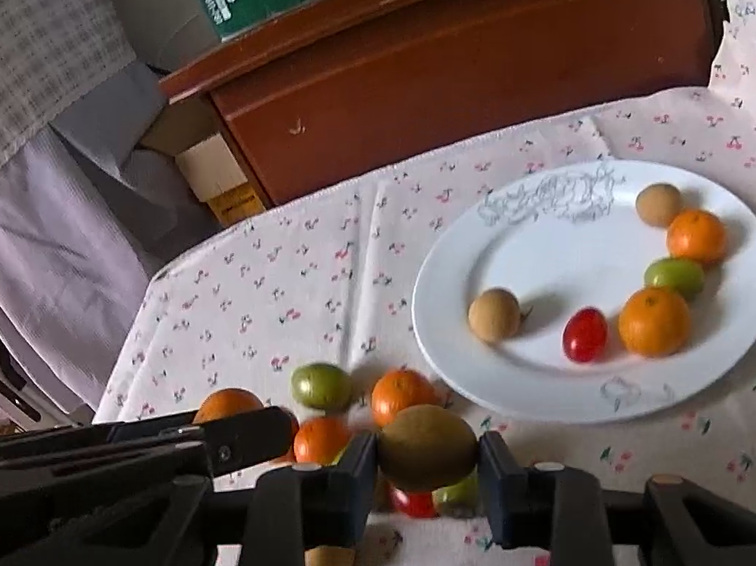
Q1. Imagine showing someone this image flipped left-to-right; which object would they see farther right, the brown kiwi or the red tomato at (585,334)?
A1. the brown kiwi

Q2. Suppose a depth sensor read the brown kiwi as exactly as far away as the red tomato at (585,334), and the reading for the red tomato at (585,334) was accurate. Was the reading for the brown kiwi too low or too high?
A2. too high

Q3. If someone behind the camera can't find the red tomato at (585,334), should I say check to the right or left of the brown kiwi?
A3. right

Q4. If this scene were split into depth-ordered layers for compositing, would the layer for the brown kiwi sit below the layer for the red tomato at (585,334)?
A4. no

